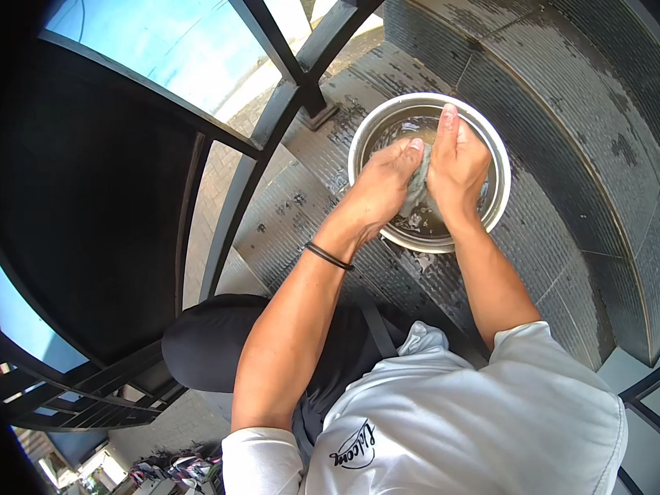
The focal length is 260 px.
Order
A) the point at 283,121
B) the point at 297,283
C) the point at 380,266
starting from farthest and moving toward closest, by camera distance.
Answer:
the point at 380,266
the point at 283,121
the point at 297,283

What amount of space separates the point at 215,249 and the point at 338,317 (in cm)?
33.8

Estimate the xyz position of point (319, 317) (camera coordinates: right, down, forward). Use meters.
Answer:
(-0.011, 0.069, 0.246)

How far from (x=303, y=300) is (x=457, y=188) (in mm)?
192

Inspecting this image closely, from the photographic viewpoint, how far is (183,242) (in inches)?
15.46

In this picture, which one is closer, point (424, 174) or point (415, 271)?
point (424, 174)

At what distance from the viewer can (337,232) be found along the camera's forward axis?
0.785 ft

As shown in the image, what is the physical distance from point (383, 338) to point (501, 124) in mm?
412

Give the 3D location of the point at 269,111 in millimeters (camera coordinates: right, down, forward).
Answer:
(-95, -201, 334)

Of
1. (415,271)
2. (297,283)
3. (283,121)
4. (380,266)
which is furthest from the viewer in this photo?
(380,266)

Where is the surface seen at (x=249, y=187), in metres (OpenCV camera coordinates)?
(-0.149, -0.108, 0.440)

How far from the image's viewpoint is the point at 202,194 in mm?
2540

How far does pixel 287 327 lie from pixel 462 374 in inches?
7.24

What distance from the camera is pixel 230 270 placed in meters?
0.824

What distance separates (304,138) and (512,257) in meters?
0.424

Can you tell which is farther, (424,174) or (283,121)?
(283,121)

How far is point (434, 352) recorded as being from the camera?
0.336 m

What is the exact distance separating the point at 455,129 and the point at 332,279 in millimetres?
202

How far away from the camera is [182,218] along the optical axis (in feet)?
1.154

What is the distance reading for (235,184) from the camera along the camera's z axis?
1.415 feet

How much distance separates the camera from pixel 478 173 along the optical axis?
0.723ft

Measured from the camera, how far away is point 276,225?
611mm
